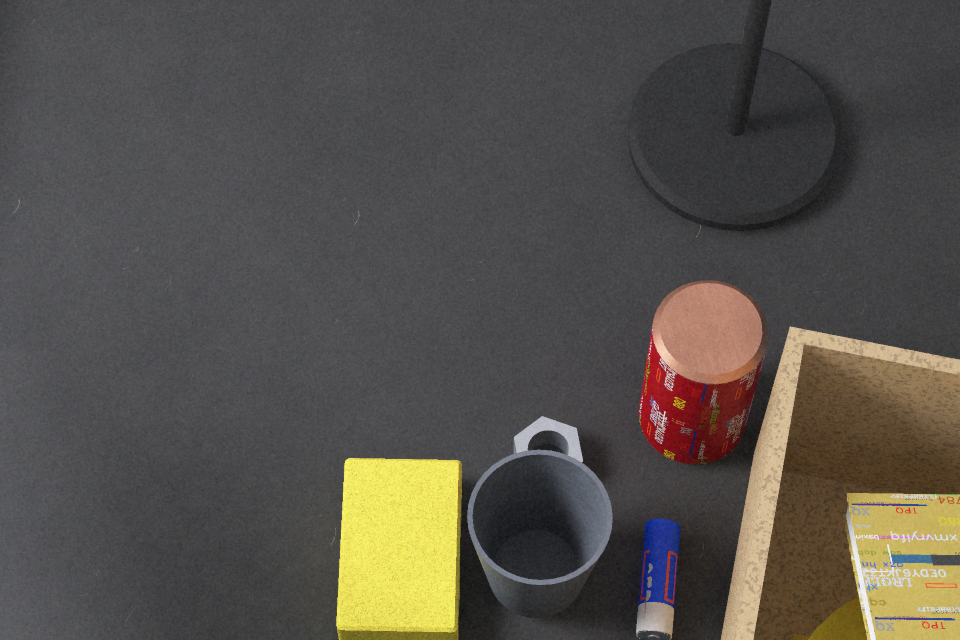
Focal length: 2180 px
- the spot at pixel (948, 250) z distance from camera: 1.4 m
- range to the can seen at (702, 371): 1.2 m
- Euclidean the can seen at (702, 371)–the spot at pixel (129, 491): 0.4 m
